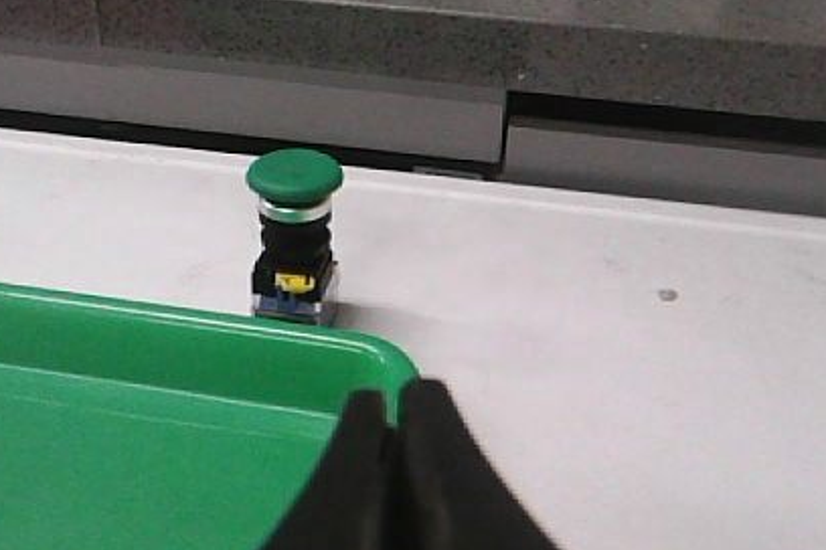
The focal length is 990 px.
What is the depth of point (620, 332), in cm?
43.4
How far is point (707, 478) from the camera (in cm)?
36.0
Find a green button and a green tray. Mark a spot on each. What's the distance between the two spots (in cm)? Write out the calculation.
Green button: at (292, 176), depth ≈ 39.0 cm
Green tray: at (9, 484), depth ≈ 34.4 cm
Difference in the image plane ≈ 14.1 cm
Depth difference = 39.0 - 34.4 = 4.6 cm
Straight-line distance = sqrt(difference in the image plane^2 + depth difference^2) = sqrt(14.1^2 + 4.6^2) = 14.8 cm
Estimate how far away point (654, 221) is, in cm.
51.9
